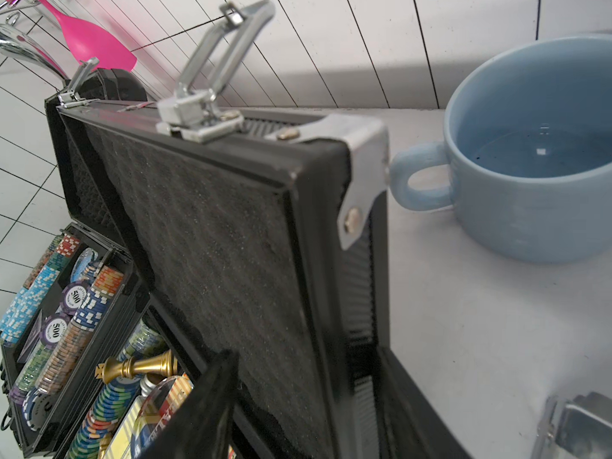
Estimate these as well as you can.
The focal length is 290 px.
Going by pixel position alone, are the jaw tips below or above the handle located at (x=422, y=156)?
The jaw tips appear below the handle located at (x=422, y=156) in the image.
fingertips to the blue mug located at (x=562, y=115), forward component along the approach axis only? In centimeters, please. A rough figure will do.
Looks like 12 cm.
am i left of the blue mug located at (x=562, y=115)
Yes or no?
Yes
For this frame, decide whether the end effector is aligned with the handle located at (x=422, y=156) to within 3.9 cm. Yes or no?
No
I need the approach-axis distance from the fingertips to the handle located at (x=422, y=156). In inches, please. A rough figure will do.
That'd be 4 in.
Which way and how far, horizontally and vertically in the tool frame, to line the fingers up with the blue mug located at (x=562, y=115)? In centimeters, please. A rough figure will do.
It's 16 cm to the right and 5 cm up.
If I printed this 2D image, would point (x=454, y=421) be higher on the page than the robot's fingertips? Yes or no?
No.
